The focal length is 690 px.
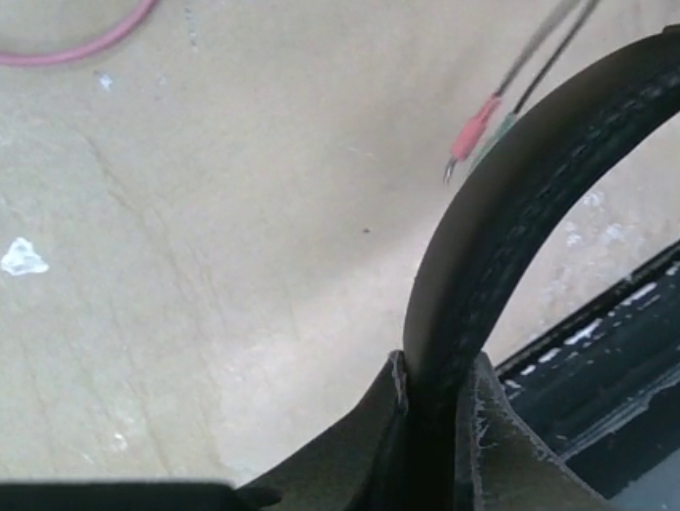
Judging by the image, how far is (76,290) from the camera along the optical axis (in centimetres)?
33.9

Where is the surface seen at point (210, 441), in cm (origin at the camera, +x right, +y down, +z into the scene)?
(-6.2, 9.3, 36.7)

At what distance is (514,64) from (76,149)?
8.18 inches

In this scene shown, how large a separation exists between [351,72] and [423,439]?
259 millimetres

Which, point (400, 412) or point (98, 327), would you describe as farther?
point (98, 327)

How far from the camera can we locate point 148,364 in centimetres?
35.2

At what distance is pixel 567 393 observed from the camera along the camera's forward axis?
390 mm

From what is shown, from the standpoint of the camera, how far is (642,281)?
15.17 inches

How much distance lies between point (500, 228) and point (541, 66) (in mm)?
268

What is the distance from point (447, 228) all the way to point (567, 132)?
0.092ft

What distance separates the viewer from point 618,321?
38.5 cm

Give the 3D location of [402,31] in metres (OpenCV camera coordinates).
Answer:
(0.031, -0.108, 0.332)

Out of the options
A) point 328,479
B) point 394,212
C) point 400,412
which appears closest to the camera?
point 328,479

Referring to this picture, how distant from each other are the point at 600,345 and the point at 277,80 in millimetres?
232

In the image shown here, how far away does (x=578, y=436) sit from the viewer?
39.6 centimetres

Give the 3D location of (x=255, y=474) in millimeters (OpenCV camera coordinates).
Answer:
(-42, 114, 374)

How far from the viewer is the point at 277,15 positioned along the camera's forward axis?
0.322 metres

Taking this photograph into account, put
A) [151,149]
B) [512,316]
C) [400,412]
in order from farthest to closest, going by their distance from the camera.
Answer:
[512,316] > [151,149] > [400,412]

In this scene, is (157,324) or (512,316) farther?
(512,316)

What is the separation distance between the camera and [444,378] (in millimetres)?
115

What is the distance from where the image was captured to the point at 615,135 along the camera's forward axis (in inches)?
4.02

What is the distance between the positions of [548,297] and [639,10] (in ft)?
0.543
